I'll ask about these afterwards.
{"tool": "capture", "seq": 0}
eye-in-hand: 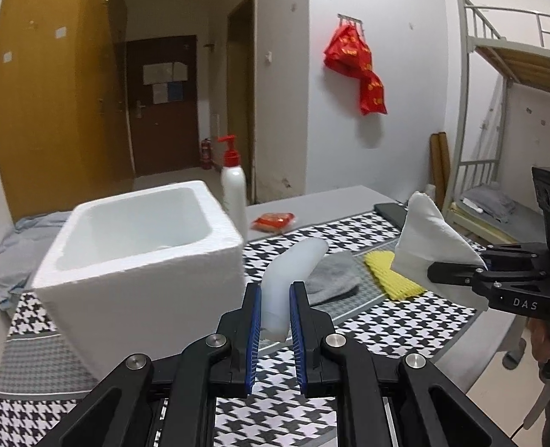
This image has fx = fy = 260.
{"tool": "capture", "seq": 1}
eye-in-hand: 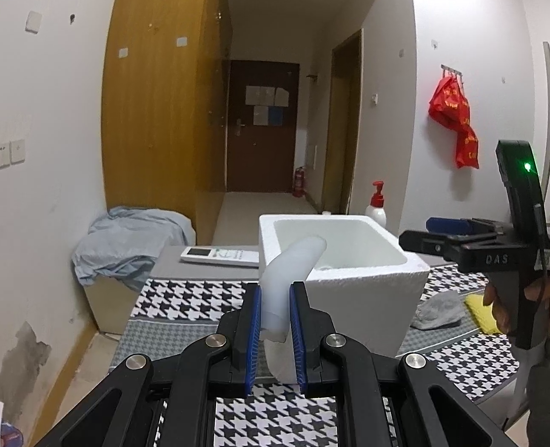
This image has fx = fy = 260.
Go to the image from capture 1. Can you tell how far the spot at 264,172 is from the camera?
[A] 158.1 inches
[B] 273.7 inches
[A] 158.1 inches
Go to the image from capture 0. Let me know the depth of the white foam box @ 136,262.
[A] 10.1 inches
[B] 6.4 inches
[B] 6.4 inches
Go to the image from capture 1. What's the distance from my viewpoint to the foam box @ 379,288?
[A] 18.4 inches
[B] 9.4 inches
[B] 9.4 inches
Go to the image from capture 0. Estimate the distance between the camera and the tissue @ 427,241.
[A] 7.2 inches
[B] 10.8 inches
[A] 7.2 inches
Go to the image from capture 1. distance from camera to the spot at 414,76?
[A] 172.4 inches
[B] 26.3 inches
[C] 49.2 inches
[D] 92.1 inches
[C] 49.2 inches
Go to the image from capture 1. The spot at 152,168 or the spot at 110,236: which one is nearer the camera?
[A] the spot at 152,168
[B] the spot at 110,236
[B] the spot at 110,236
